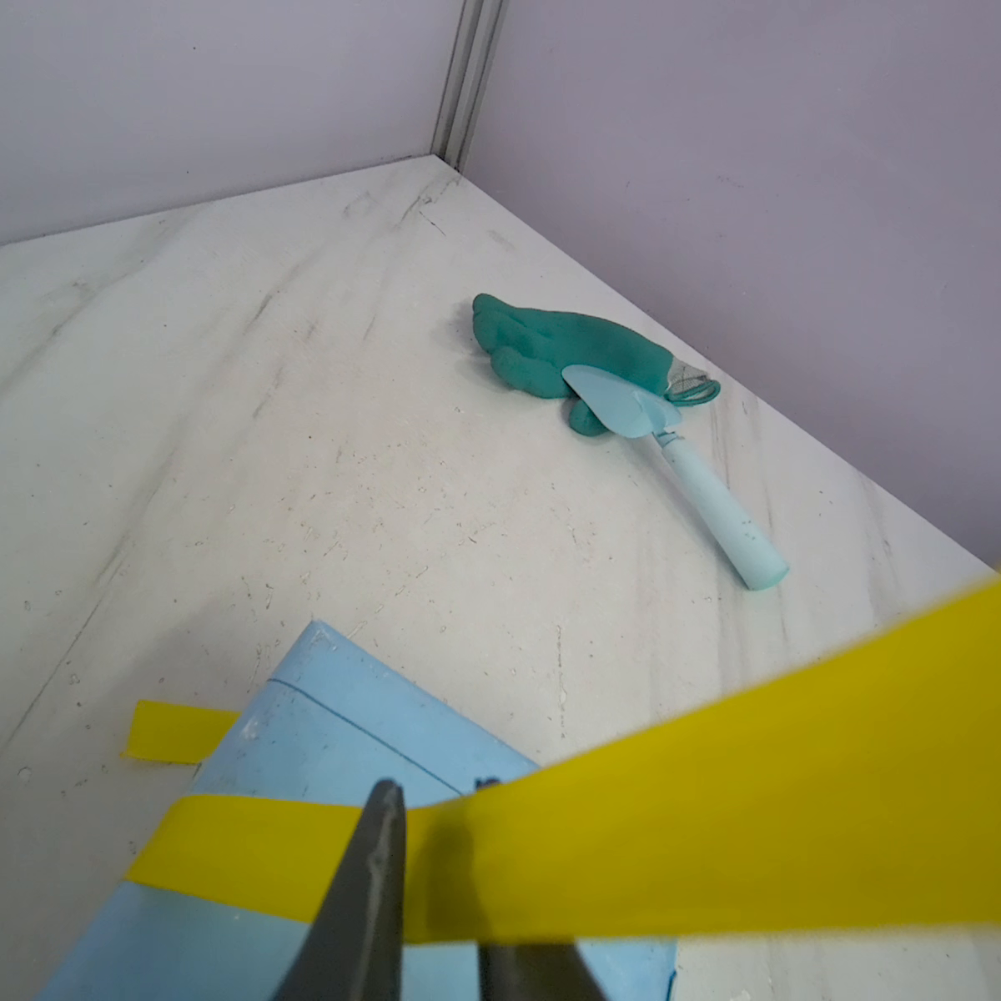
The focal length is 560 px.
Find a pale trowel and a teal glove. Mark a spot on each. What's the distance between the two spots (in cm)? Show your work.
Pale trowel: pixel (630, 408), depth: about 38.6 cm
Teal glove: pixel (535, 342), depth: about 41.0 cm
Gap across the image: about 7.8 cm
Depth gap = 41.0 - 38.6 = 2.4 cm
Distance = sqrt(gap across the image^2 + depth gap^2) = sqrt(7.8^2 + 2.4^2) = 8.2 cm
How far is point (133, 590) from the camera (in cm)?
24.7
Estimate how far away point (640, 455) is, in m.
0.41
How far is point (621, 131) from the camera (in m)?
0.54
